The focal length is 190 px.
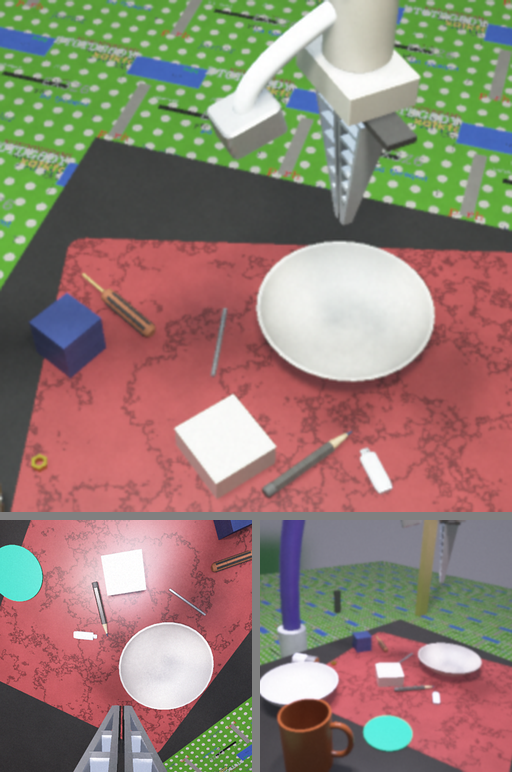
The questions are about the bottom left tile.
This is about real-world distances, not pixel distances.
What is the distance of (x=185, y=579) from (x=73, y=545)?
20.2 cm

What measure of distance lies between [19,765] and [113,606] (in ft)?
1.461

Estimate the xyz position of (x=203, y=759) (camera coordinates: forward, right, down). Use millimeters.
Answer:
(1353, 539, 788)

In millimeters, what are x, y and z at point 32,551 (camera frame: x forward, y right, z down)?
(330, -161, -163)

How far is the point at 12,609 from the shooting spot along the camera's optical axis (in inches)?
14.05

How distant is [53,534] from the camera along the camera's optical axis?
1.056 feet

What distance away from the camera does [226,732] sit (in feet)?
4.235

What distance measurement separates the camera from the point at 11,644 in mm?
376

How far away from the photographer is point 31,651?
37.9cm

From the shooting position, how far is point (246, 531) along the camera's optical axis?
1.044 feet

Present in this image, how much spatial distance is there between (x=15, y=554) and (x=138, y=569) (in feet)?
0.705

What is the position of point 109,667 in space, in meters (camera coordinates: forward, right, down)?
(0.387, -0.033, 0.044)

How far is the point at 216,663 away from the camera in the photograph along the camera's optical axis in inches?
15.02

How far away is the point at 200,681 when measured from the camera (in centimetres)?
36.6

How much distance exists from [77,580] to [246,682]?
15.11 inches

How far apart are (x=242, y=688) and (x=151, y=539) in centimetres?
33.6

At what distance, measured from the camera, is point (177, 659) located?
14.81 inches
